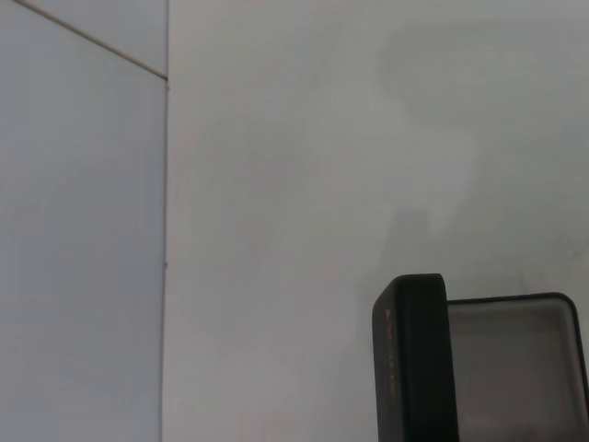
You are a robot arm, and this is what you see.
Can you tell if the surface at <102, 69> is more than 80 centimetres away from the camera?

No

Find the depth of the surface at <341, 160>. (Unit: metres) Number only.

0.322

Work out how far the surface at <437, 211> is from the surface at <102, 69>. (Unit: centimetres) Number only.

22.8

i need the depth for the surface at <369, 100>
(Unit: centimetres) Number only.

31.9

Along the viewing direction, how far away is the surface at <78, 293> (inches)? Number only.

12.6

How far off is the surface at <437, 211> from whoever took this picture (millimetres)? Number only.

285

